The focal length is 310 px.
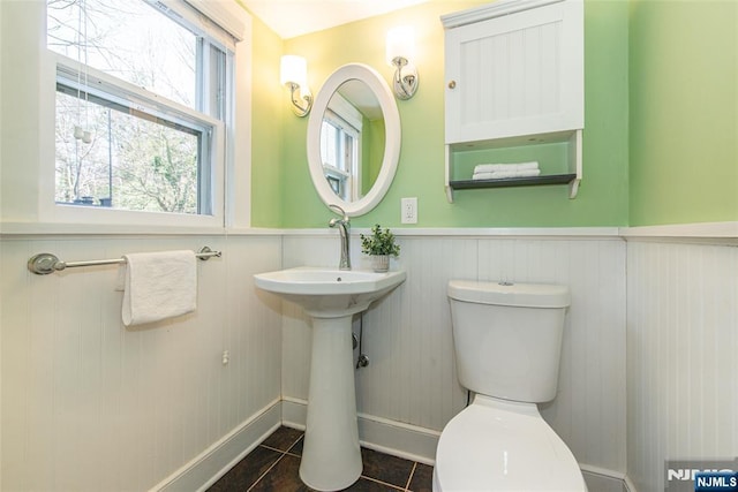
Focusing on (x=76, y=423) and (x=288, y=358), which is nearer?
(x=76, y=423)

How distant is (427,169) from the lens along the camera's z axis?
4.71 feet

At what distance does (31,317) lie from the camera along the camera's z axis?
2.62 feet

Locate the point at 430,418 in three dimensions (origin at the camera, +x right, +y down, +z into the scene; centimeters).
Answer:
(28, 79, 144)

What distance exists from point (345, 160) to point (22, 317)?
4.15 feet

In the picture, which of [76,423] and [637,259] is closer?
[76,423]

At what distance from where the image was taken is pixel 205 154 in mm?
1397

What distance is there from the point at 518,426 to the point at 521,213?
0.78 m

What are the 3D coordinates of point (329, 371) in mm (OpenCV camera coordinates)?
(-163, 514, 1286)

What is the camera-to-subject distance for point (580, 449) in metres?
1.23

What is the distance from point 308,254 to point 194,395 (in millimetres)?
791

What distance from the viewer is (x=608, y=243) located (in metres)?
1.18

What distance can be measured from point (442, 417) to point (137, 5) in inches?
78.9

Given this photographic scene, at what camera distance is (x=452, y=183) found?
130cm

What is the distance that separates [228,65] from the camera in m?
1.44

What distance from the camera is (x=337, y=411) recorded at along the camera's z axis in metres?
1.28

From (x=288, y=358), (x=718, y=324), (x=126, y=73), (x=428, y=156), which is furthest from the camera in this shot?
(x=288, y=358)

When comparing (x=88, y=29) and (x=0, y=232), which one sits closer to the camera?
(x=0, y=232)

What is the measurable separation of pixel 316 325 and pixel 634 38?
5.19 ft

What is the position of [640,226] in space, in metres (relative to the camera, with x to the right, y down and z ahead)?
(0.90, -0.07, 1.05)

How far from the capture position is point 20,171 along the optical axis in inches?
30.9

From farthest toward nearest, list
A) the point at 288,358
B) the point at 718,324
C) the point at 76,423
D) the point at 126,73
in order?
the point at 288,358 > the point at 126,73 > the point at 76,423 > the point at 718,324

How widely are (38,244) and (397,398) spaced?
1.41 meters
